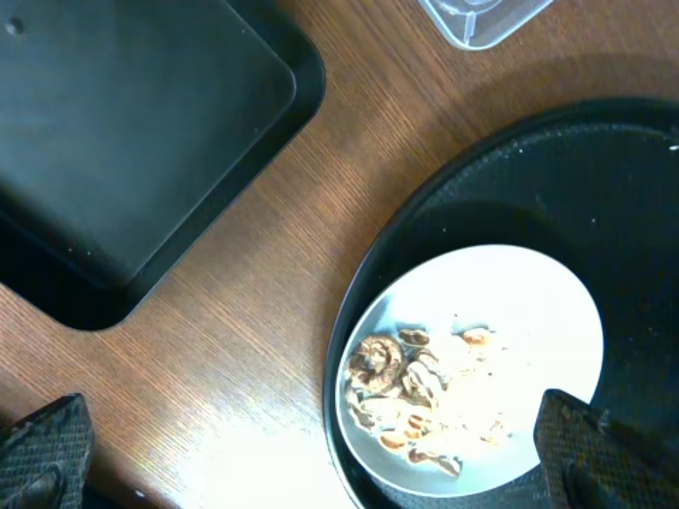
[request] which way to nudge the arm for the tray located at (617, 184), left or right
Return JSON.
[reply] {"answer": "right"}
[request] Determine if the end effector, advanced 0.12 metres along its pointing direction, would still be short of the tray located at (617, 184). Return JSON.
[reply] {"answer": true}
